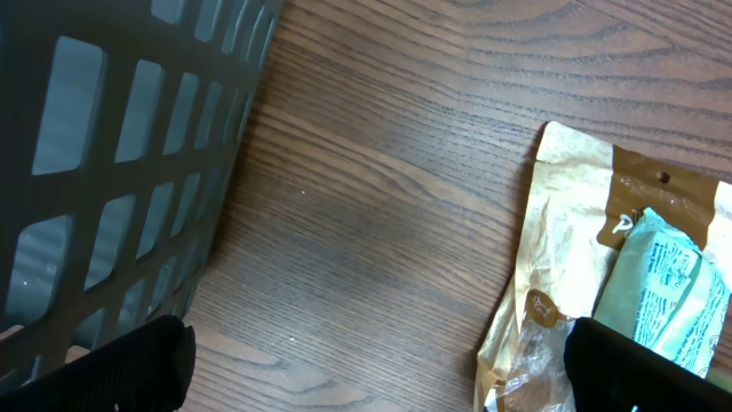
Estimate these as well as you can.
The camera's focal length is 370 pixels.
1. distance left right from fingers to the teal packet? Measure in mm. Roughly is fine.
right by 156 mm
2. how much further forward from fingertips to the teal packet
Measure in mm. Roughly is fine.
80 mm
